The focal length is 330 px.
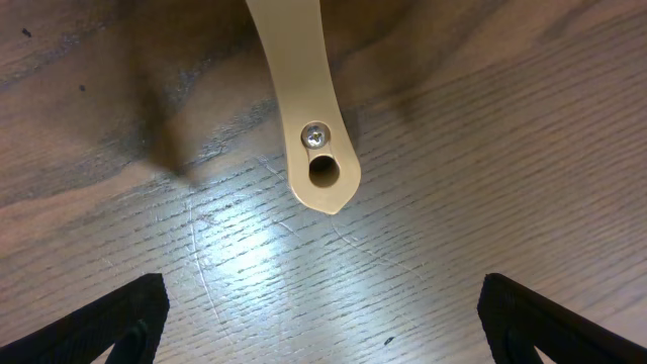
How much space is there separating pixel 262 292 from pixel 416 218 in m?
0.07

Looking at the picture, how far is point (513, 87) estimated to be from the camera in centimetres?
12.3

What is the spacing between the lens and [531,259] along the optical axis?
16.0 centimetres

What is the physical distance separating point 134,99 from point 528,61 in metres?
0.14

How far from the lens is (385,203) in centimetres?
13.6

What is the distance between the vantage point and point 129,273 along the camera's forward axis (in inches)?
5.25

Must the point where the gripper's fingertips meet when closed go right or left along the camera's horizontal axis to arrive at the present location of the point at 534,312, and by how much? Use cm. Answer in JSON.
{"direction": "right", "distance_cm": 4.9}

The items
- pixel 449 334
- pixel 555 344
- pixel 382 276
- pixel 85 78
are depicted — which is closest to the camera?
pixel 555 344

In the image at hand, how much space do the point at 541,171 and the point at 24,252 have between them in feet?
0.69

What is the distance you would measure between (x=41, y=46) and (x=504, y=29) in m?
0.15

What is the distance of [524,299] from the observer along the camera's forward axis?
79 millimetres

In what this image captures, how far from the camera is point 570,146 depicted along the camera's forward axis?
0.14 meters

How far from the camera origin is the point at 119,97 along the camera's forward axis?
10.6 cm

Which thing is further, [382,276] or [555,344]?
[382,276]

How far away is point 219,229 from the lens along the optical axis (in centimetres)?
13.1

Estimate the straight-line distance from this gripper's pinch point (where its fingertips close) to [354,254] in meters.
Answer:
0.05

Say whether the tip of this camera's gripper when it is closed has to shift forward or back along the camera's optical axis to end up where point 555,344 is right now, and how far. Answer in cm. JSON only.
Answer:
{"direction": "back", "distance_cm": 2.9}

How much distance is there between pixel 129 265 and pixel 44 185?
0.138 ft

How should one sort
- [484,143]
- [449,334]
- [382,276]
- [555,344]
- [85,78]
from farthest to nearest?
[449,334]
[382,276]
[484,143]
[85,78]
[555,344]

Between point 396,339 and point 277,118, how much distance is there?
0.13 metres

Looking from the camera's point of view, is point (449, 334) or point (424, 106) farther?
point (449, 334)

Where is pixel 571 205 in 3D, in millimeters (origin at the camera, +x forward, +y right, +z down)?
(149, 115, 12)

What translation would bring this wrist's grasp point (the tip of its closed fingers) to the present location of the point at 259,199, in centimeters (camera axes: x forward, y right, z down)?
(3.3, -2.4, -2.7)

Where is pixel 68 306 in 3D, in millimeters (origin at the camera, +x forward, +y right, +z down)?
(136, -106, 53)

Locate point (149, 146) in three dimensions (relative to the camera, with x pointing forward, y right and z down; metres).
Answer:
(0.114, -0.060, -0.012)

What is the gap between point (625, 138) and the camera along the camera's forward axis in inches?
5.45

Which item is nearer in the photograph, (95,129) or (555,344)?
(555,344)
